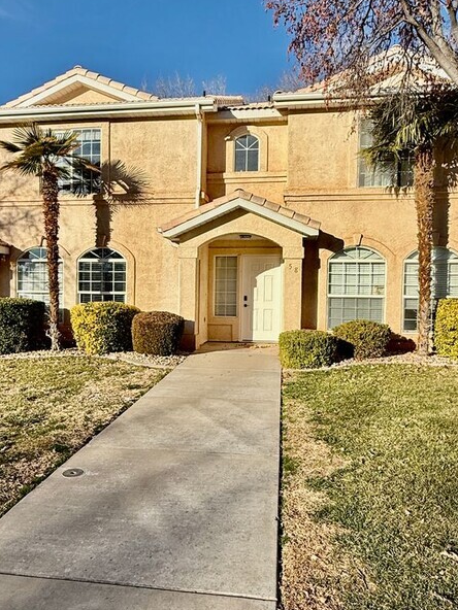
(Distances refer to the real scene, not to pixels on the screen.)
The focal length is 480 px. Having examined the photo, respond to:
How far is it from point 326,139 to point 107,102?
6849 millimetres

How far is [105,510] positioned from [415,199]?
464 inches

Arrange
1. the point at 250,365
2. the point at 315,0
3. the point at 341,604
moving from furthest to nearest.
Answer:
the point at 250,365
the point at 315,0
the point at 341,604

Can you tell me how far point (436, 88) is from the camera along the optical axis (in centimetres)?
1118

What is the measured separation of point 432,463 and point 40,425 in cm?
542

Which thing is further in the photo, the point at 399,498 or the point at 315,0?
the point at 315,0

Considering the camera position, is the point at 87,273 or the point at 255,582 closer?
the point at 255,582

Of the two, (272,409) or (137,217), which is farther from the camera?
(137,217)

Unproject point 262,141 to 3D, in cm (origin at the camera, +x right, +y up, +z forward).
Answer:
(103, 505, 1502)

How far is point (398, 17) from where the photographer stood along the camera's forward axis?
7585 mm

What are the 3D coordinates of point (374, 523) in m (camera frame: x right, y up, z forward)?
(1.31, -1.97, 4.28)

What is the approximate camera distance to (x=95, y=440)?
647cm

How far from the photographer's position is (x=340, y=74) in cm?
894

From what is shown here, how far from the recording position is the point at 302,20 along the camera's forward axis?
25.2 feet

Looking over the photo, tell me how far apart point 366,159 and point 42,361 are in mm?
10404

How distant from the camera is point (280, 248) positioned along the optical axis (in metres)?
15.2

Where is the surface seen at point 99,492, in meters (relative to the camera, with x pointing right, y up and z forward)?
(-1.35, -1.96, 4.93)

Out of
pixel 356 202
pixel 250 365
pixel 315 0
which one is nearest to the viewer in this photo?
pixel 315 0

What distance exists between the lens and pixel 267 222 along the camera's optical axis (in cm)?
1317

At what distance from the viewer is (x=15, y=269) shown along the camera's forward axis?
15.6m

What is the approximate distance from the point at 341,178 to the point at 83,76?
8.85 m

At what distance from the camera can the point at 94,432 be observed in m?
6.82

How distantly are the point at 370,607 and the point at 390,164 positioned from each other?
497 inches
